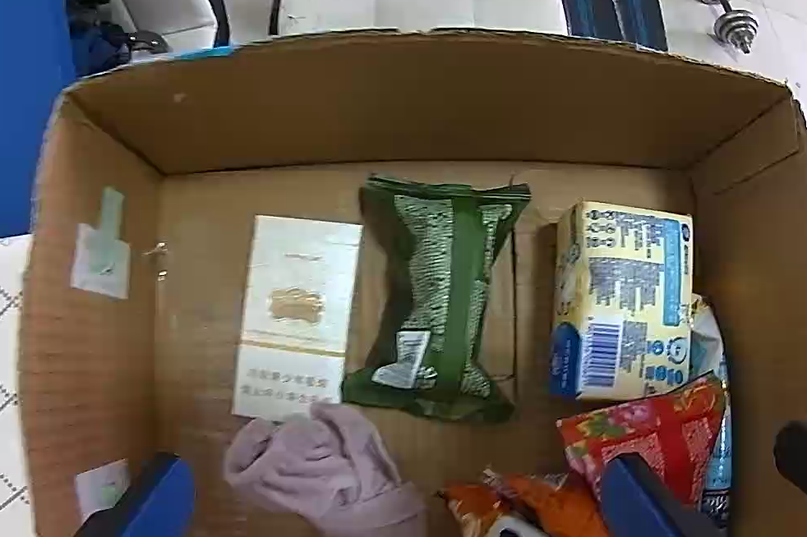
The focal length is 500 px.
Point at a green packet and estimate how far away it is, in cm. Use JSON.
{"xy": [441, 293], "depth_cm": 21.3}
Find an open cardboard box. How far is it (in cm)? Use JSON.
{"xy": [433, 104], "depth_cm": 20.9}
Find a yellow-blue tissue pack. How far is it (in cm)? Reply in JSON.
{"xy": [622, 293], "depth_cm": 20.8}
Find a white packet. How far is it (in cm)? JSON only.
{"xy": [297, 318], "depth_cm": 24.1}
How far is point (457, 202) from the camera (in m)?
0.23
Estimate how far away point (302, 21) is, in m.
0.61
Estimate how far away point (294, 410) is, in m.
0.24
